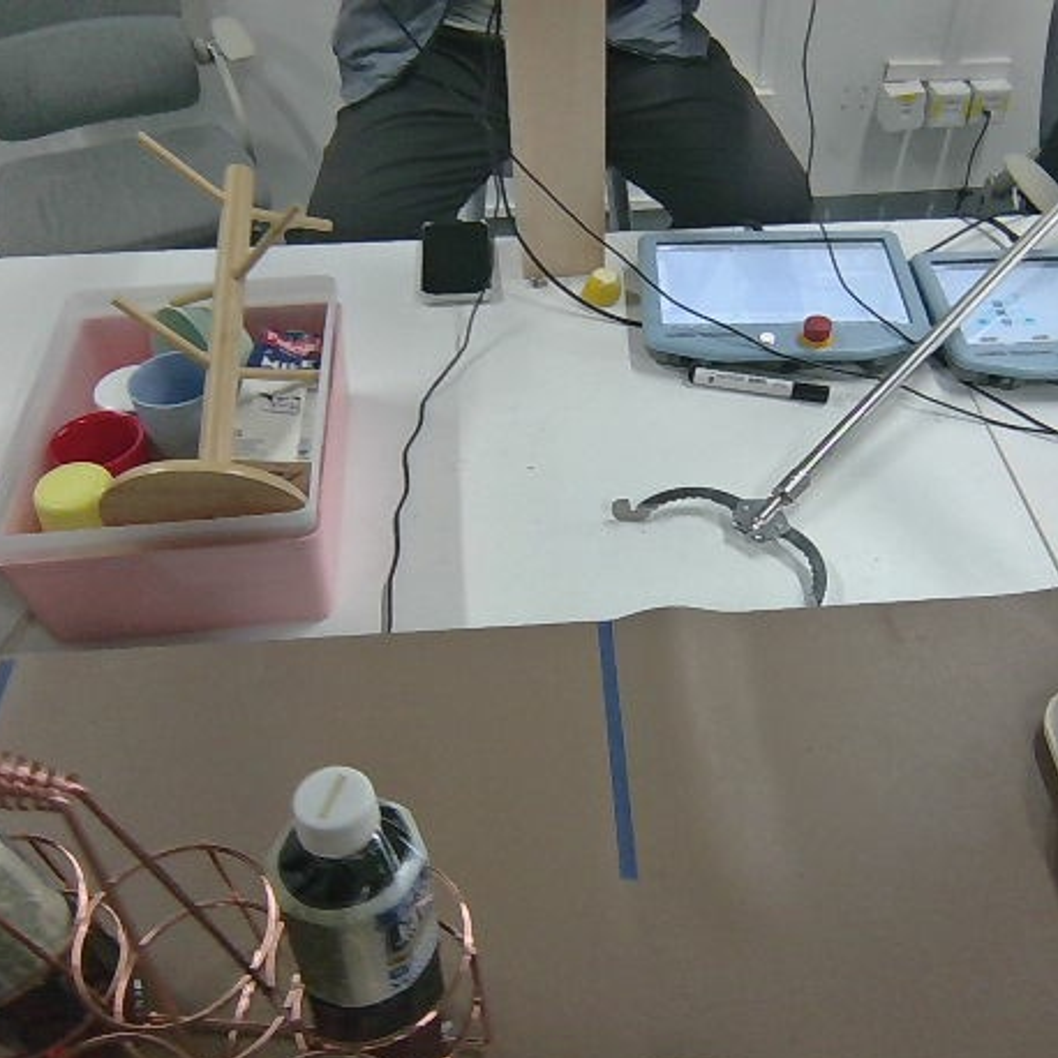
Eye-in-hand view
How far should the jaws open to grab the white cap near [333, 807]? Reply in plain English.
Answer: About 1.2 inches across.
